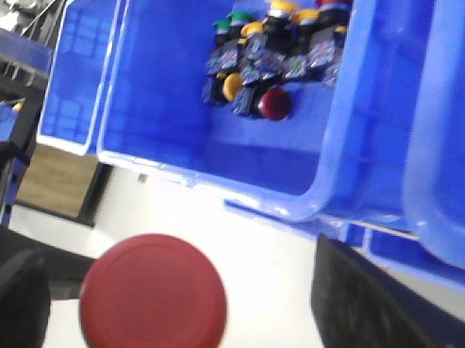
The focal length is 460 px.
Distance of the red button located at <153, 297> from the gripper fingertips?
Roughly 0.3 inches.
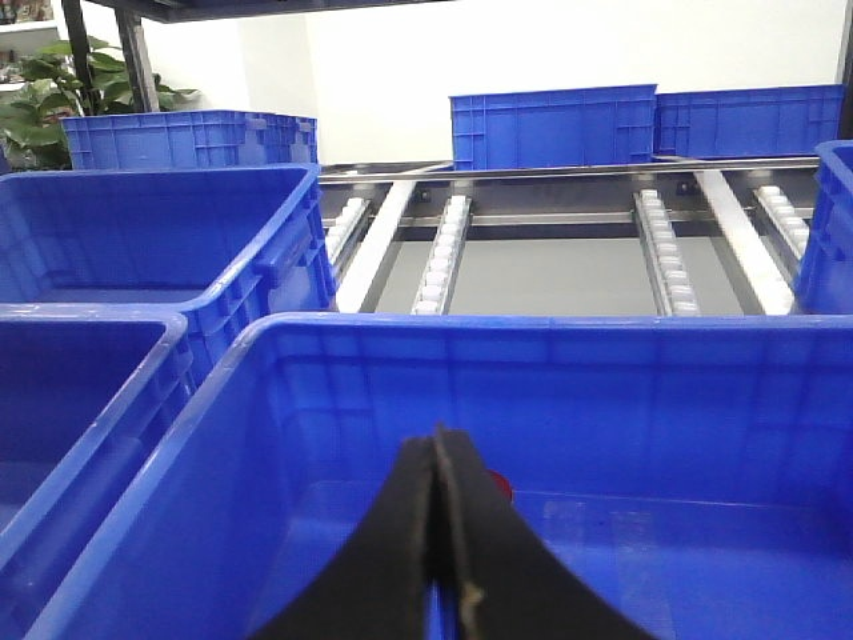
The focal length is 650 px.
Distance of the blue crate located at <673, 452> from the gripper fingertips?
Roughly 15.5 inches.
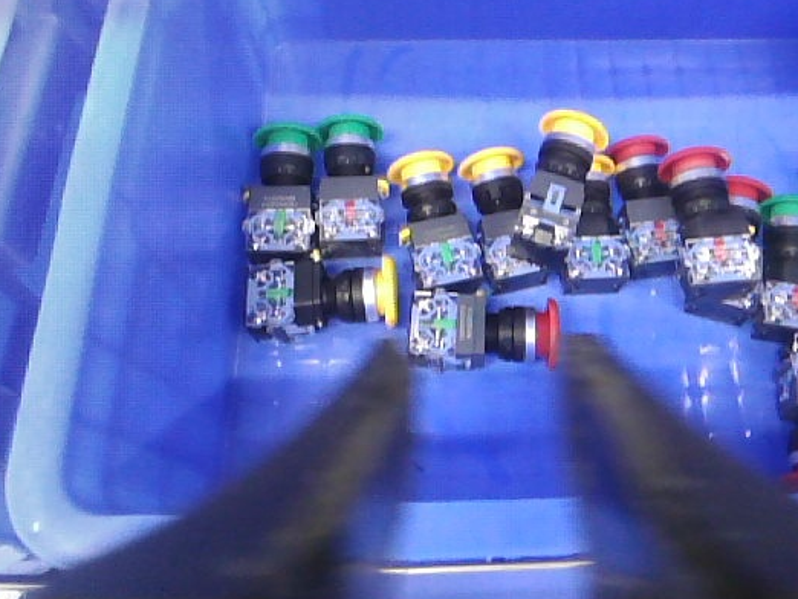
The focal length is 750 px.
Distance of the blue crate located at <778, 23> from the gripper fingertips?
Roughly 17.1 inches.
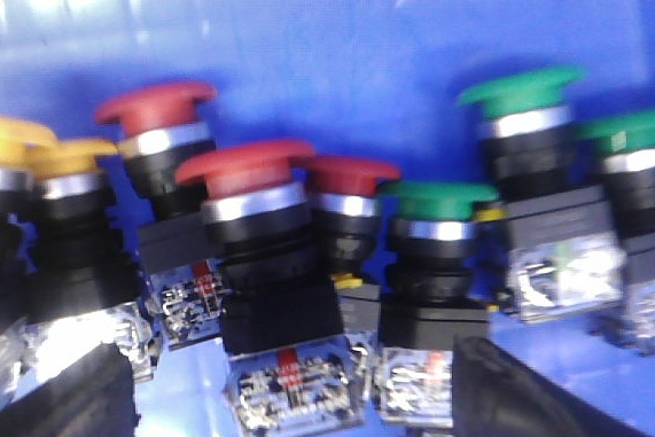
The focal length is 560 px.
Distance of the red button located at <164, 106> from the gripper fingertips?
Roughly 3.3 inches.
